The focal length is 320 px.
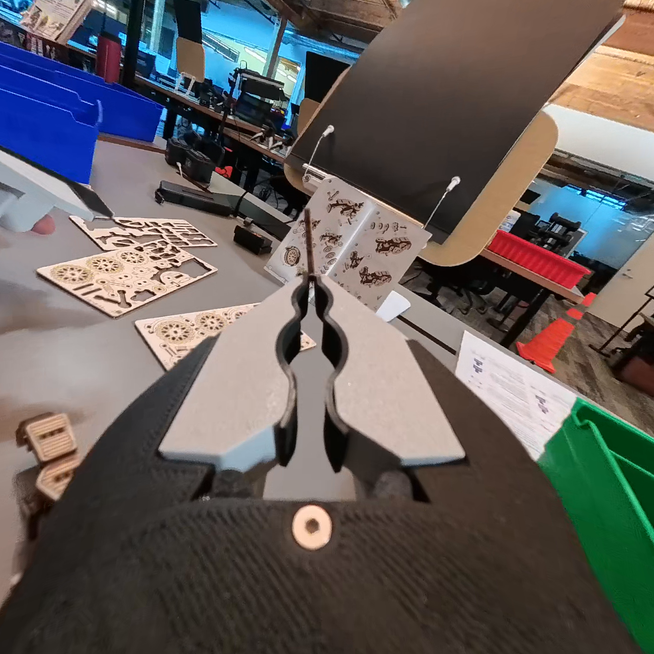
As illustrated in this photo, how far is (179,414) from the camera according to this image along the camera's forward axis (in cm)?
7.2

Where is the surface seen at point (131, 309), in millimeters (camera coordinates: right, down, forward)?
(-183, -18, 292)

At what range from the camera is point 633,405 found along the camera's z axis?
9.777 feet

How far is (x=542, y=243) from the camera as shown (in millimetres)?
2069

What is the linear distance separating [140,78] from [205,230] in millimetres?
2956

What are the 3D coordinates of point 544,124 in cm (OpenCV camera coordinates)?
(27.4, -25.9, 40.3)

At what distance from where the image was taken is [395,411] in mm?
75

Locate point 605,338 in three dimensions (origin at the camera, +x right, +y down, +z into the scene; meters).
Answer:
(3.972, 0.129, 4.820)

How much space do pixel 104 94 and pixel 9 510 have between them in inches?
35.74

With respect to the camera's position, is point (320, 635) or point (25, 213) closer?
point (320, 635)

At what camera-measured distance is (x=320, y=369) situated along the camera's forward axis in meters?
0.340

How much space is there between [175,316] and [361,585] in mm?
308

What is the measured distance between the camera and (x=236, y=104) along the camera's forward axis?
9.938 ft

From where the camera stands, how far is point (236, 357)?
8.7cm

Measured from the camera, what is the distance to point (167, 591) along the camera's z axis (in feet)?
0.148

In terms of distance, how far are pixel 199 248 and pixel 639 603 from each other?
0.503 m

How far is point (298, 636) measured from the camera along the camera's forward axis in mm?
43

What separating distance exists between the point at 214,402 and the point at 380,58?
615 millimetres

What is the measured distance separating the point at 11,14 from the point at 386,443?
6296 millimetres

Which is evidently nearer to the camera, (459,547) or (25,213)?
(459,547)
